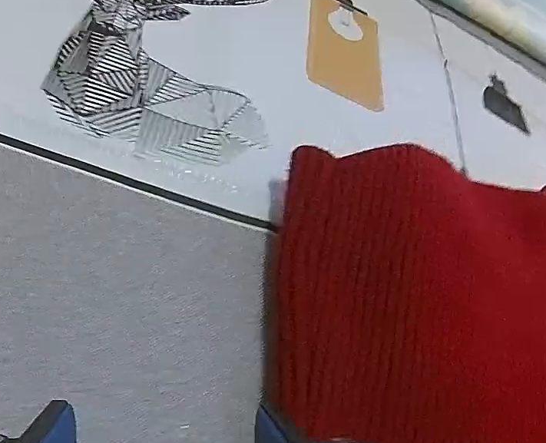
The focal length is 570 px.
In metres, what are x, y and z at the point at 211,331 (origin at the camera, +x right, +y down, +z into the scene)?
(-0.026, 0.047, 0.246)

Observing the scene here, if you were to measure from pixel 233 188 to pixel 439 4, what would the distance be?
371mm

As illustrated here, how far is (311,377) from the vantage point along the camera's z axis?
0.750 ft

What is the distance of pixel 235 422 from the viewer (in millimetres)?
228

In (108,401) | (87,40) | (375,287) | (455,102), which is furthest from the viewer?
(455,102)

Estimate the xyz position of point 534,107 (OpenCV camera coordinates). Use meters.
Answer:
(0.256, -0.114, 0.513)

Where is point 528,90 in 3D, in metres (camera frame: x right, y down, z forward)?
(0.258, -0.133, 0.527)

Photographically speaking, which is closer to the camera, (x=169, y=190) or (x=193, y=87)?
(x=169, y=190)

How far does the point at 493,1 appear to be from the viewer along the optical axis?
589 millimetres

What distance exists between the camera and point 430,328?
9.63 inches

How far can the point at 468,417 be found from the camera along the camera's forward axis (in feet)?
0.756

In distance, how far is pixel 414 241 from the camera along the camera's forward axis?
0.861 ft

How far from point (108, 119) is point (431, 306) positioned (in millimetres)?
182

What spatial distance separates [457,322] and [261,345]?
90 millimetres

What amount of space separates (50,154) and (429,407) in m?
0.206

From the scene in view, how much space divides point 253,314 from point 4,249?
0.114 meters

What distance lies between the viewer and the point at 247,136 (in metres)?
0.317

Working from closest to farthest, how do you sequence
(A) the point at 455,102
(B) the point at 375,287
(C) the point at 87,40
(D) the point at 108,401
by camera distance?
(D) the point at 108,401 → (B) the point at 375,287 → (C) the point at 87,40 → (A) the point at 455,102

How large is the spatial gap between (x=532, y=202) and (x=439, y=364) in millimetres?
183

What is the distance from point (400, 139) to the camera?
382 mm

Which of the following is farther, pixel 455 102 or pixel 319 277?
pixel 455 102

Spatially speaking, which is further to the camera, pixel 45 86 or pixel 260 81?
pixel 260 81

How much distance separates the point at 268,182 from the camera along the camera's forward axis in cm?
30.5
